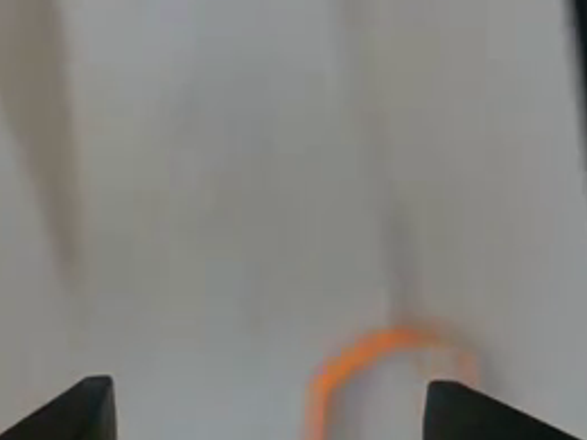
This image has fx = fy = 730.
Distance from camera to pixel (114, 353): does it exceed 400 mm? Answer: No.
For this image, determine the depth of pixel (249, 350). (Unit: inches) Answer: 6.8
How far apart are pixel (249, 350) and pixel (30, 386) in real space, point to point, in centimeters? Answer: 5.4
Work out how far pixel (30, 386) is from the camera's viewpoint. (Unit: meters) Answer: 0.167
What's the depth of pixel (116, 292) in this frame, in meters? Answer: 0.168
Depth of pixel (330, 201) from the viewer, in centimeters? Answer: 17.3
